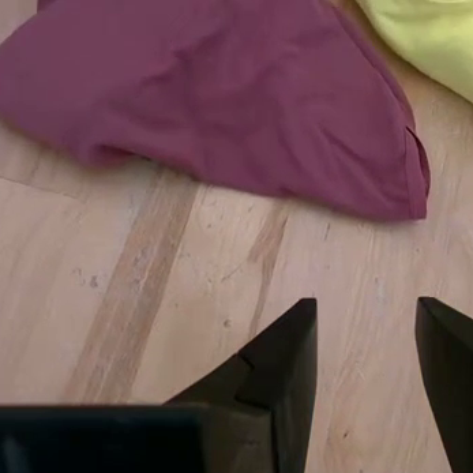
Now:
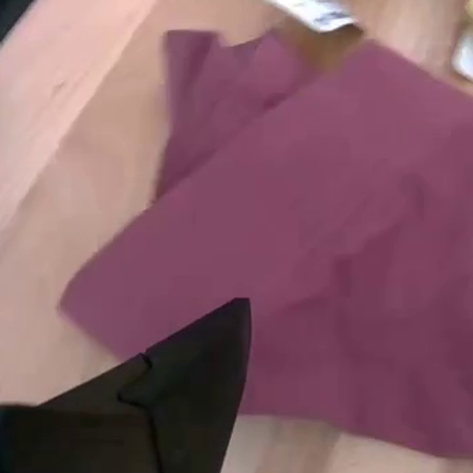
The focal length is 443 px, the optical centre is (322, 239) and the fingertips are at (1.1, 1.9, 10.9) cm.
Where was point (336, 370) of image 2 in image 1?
[188, 132]
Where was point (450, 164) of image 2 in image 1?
out of view
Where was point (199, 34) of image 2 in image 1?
out of view
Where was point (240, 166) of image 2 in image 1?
out of view
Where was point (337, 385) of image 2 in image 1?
[190, 142]
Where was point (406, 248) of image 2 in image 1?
[229, 48]
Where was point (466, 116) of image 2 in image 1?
out of view
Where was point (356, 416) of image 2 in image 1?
[208, 167]
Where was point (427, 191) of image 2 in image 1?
[239, 9]
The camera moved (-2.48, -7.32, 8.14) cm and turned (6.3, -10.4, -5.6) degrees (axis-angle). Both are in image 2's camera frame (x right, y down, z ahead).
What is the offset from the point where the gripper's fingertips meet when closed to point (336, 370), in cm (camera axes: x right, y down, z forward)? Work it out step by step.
In image 1: (188, 132)
Lens distortion: small
Without the rotation = (188, 132) rotated by (-6.3, 10.4, 5.6) degrees = (282, 177)
Parallax in y = 177 - 370 = -193 px
Pixels from centre = 177 - 239 = -62 px
Depth = (focal length · move down - pixels from centre · move ahead) / parallax = (443 · (-7.32) - (-62) · 8.14) / (-193) = (-3242.76 - (-504.68)) / (-193) = -2738.08 / (-193) = 14.2 cm
Right of the camera = (x - centre x) · depth / focal length = (336 - 322) · 14.2 / 443 = 0.4 cm
Down from the camera = (y - centre y) · depth / focal length = (370 - 239) · 14.2 / 443 = 4.2 cm
Offset = (right, down, depth) - fingertips = (0.4, 4.2, 14.2) - (1.1, 1.9, 10.9) = (-0.7, 2.3, 3.3) cm
Is that point where the fingertips would close? no
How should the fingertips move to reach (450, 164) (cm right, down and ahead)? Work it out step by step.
In image 1: out of view, so can't triangulate
Estimated depth ≈ 14.7 cm
Right of the camera = (x - centre x) · depth / focal length = (450 - 322) · 14.7 / 443 = 4.2 cm
Down from the camera = (y - centre y) · depth / focal length = (164 - 239) · 14.7 / 443 = -2.5 cm
Offset = (right, down, depth) - fingertips = (4.2, -2.5, 14.7) - (1.1, 1.9, 10.9) = (3.1, -4.4, 3.8) cm
Is that point where the fingertips would close? no
